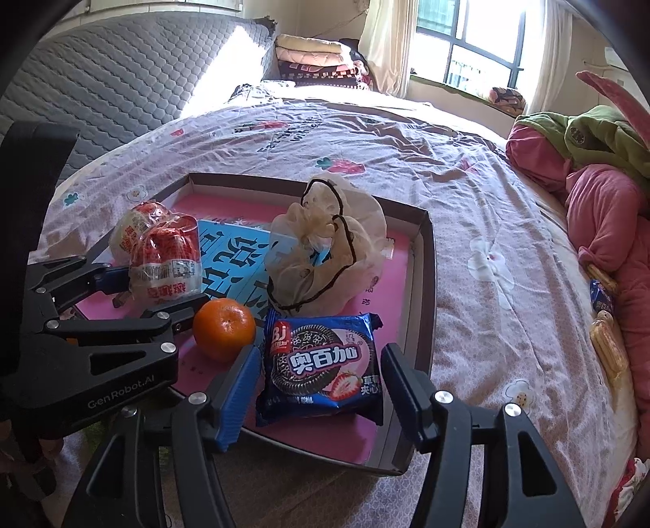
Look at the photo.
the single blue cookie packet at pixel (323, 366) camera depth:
4.6 inches.
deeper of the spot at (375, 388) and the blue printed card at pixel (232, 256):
The blue printed card at pixel (232, 256).
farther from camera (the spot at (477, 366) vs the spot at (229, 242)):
The spot at (229, 242).
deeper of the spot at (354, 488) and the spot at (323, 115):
The spot at (323, 115).
